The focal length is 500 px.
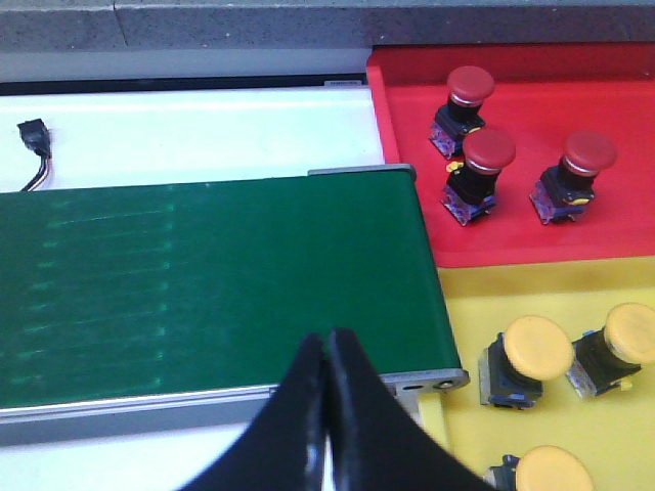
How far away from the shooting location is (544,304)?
382mm

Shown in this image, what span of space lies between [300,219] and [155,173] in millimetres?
177

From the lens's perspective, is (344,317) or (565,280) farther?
(565,280)

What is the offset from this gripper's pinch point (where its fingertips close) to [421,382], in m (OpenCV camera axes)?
(0.052, 0.052, 0.169)

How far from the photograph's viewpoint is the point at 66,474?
312 mm

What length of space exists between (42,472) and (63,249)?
138 millimetres

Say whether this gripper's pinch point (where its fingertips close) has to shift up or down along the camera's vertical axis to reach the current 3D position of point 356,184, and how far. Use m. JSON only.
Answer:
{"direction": "up", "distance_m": 0.067}

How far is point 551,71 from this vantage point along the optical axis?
51.5cm

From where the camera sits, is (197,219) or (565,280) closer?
(197,219)

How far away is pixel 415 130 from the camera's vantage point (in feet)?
1.596

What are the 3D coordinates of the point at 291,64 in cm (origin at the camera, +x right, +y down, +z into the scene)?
(-3.3, -16.9, 50.5)

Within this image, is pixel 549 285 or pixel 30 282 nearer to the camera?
pixel 30 282

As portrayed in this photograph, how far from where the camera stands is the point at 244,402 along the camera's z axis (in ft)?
0.935

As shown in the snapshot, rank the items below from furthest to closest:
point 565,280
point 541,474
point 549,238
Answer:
point 549,238 > point 565,280 > point 541,474

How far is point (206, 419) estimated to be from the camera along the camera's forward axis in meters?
0.312

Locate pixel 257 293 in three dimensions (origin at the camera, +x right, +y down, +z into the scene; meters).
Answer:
(-0.041, 0.037, 0.309)

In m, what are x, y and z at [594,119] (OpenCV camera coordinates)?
(0.264, -0.112, 0.497)

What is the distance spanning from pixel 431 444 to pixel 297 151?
412mm

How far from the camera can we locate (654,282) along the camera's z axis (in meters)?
0.390

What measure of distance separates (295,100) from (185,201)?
207mm

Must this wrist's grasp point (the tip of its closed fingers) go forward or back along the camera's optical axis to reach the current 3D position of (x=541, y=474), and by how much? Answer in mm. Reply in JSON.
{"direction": "forward", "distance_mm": 133}

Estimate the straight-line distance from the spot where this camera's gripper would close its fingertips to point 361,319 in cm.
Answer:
18.7

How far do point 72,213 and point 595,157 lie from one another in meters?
0.362

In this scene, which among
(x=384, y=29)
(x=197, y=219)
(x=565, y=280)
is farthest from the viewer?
(x=384, y=29)

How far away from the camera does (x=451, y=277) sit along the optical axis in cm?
37.0

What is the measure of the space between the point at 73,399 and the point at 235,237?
129 millimetres

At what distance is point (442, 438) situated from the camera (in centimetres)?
30.2
